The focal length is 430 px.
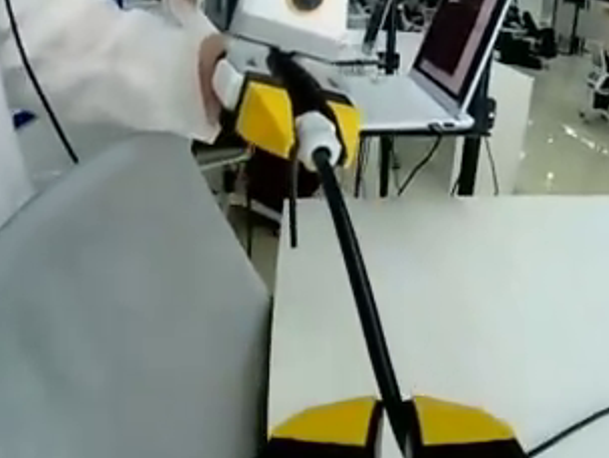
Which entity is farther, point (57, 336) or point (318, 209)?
point (318, 209)

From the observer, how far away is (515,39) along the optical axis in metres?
4.58

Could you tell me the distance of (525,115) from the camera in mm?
1893

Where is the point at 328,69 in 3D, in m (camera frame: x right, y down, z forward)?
(0.014, -0.113, 0.285)

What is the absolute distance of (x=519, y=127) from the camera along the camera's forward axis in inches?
76.42

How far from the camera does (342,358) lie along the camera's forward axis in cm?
41.7

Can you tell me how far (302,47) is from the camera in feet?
0.92

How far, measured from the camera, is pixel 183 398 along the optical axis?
0.33 meters

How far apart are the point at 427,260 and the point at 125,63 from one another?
43.6cm

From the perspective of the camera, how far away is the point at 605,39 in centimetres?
397.0

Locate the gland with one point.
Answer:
(322,149)

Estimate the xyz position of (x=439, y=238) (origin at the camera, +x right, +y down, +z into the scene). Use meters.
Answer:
(0.197, 0.014, 0.598)

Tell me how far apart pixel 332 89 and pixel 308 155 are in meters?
0.08

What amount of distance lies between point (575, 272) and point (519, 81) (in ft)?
5.37

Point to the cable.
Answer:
[358, 298]

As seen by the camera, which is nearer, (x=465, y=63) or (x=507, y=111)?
(x=465, y=63)

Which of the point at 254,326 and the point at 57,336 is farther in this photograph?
the point at 254,326

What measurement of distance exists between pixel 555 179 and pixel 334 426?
9.653ft

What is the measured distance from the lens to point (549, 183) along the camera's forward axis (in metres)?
2.44
